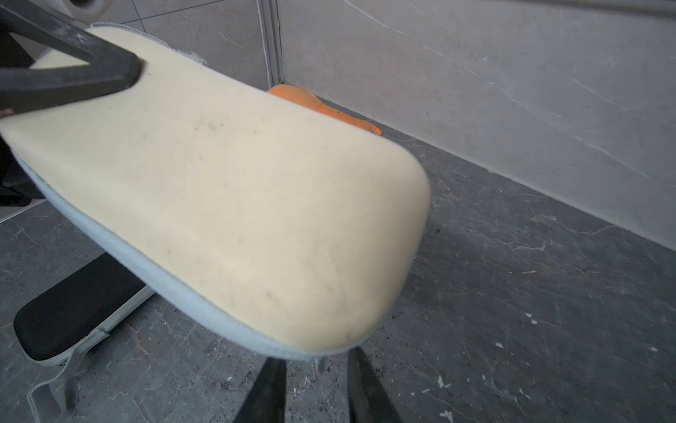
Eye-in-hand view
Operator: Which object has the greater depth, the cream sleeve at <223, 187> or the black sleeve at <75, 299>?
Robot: The black sleeve
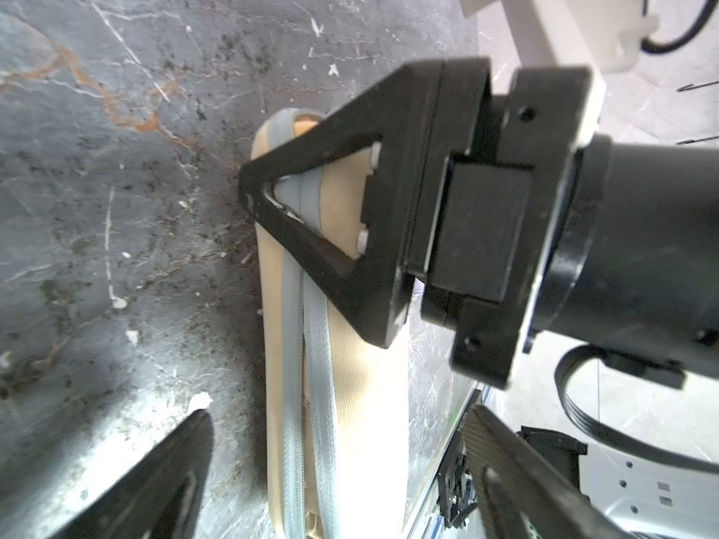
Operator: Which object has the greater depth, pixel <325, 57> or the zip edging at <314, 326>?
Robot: Pixel <325, 57>
